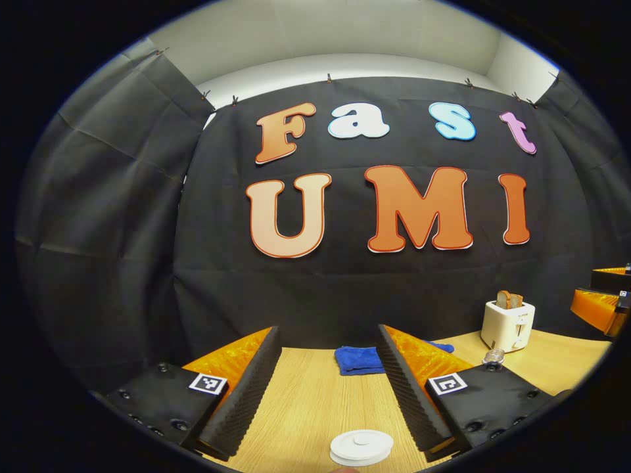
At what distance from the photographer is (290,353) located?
664mm

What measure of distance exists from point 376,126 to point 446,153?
0.309m

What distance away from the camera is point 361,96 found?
770 mm

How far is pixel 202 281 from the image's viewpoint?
74.4 cm

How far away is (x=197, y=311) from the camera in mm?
719

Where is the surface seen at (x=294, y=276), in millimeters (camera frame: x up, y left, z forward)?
(-161, 74, 726)

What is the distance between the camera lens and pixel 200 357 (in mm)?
680

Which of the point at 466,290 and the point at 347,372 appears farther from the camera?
the point at 466,290

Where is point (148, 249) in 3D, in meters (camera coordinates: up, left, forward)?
(-0.046, 0.586, 0.563)

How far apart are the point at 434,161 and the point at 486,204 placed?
10.61 inches

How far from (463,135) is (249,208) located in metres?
0.940

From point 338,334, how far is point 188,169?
98.9cm

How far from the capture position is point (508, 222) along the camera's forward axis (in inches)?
20.80

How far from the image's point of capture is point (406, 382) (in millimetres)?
69

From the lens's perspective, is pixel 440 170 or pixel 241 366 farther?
pixel 440 170

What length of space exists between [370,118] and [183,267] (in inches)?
41.13

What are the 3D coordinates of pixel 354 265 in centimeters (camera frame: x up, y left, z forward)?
(-11.1, -13.0, 68.4)

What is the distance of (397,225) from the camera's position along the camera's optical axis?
65.9cm

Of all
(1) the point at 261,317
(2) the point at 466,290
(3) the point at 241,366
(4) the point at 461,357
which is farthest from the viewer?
(1) the point at 261,317

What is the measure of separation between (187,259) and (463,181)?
3.611 feet

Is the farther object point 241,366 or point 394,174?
point 394,174

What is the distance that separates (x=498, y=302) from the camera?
45.6 centimetres

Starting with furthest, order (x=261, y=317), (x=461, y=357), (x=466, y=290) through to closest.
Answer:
(x=261, y=317) > (x=466, y=290) > (x=461, y=357)
